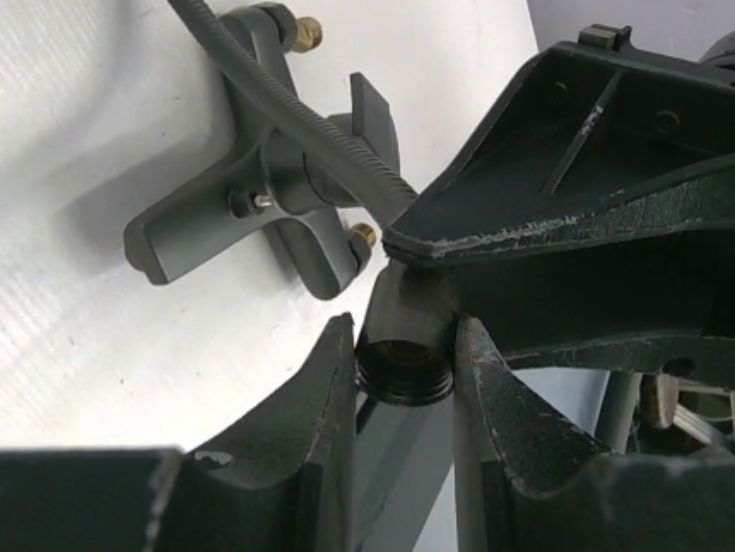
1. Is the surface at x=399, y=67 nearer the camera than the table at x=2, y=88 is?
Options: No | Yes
No
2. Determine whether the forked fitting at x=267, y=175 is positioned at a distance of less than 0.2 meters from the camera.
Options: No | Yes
No
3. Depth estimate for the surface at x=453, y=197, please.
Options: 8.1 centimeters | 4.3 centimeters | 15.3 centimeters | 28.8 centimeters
15.3 centimeters
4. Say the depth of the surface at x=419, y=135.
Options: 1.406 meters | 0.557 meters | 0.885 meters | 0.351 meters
0.557 meters
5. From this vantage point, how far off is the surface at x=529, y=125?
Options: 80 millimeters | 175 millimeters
175 millimeters
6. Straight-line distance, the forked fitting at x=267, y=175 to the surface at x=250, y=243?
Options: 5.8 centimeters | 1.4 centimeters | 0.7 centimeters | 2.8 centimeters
5.8 centimeters
